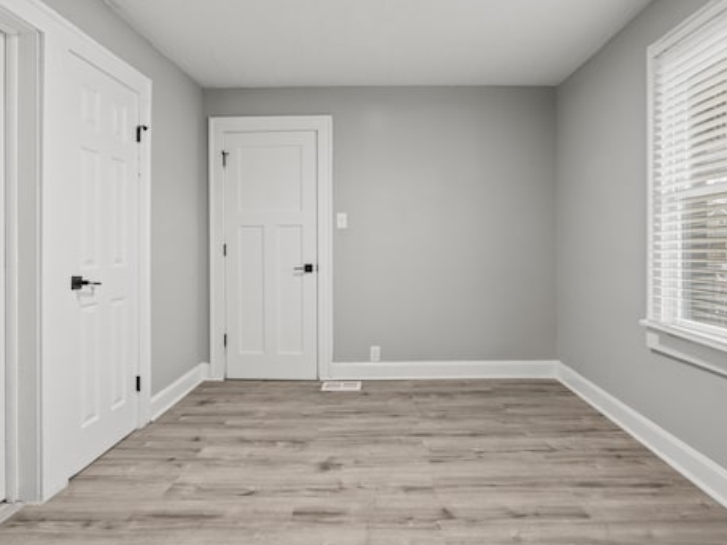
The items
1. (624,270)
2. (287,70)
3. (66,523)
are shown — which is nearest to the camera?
(66,523)

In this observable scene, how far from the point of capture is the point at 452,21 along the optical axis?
2926mm

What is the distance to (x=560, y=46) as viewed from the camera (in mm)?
3292

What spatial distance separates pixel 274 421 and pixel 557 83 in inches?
129

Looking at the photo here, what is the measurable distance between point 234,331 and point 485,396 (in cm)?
205

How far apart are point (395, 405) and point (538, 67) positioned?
2.60 m

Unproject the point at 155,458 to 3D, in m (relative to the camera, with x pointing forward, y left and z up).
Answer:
(2.76, 1.07, -0.95)

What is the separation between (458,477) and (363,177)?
249 centimetres

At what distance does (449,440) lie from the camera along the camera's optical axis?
2959 mm

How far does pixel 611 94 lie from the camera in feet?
10.4

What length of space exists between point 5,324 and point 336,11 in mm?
2196

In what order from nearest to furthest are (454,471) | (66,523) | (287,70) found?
(66,523) → (454,471) → (287,70)

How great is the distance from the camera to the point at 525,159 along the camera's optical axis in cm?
419

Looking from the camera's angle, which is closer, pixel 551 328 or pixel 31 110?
pixel 31 110

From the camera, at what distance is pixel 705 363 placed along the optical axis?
7.47 ft

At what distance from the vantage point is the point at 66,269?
243cm

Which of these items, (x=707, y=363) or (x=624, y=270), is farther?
(x=624, y=270)

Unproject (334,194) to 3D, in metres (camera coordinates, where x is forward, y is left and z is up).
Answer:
(4.23, 0.23, 0.63)

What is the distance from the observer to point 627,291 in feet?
9.97

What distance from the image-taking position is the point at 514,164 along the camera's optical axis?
4.19m

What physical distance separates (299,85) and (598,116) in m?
2.24

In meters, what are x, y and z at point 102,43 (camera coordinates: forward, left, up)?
(2.74, 1.35, 1.19)
